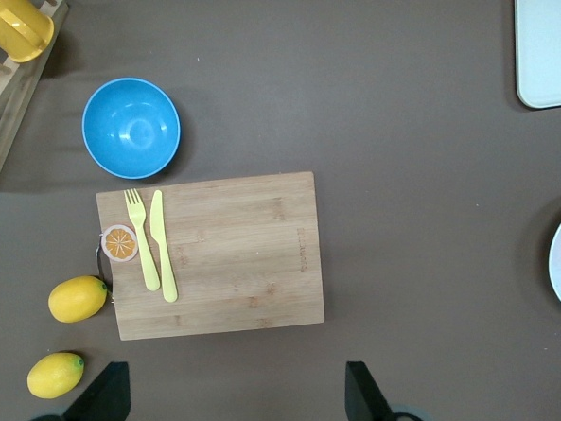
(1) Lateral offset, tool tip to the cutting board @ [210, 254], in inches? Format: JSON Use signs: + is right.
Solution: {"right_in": -2.7}
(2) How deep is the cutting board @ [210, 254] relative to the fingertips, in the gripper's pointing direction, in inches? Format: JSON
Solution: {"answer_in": 15.9}
